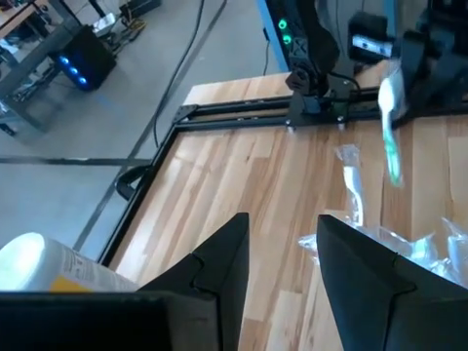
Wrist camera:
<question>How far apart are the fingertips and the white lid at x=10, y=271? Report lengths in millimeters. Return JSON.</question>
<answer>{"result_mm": 440}</answer>
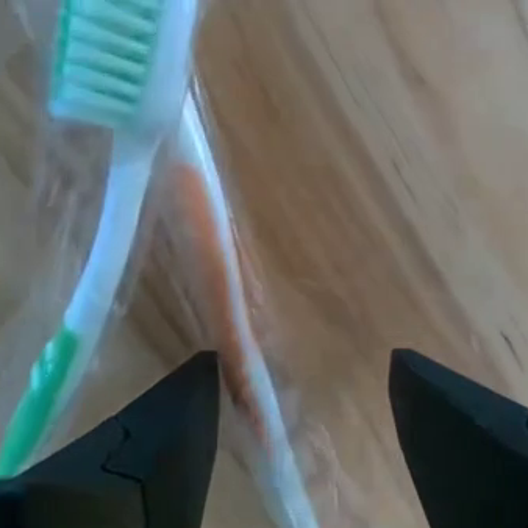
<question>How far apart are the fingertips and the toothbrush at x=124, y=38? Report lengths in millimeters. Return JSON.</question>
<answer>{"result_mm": 72}</answer>
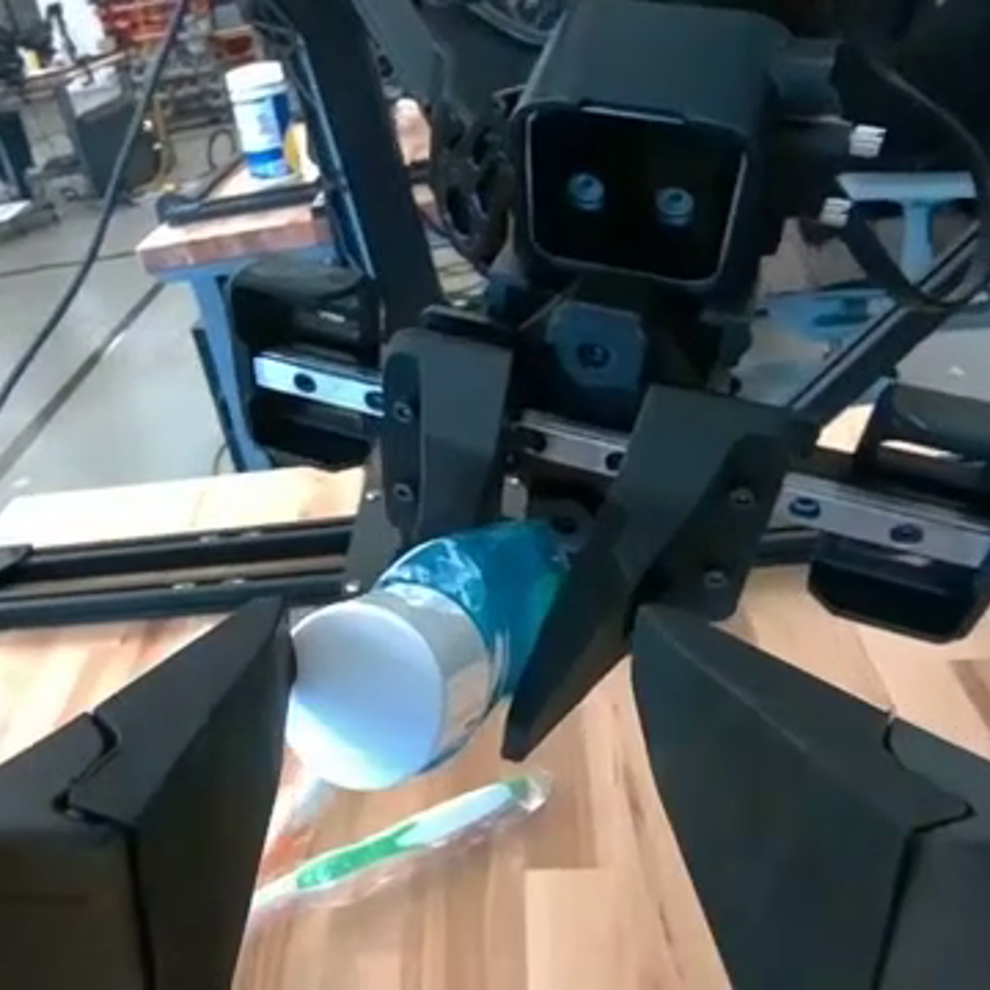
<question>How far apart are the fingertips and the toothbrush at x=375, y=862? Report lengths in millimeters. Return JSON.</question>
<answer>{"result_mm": 332}</answer>
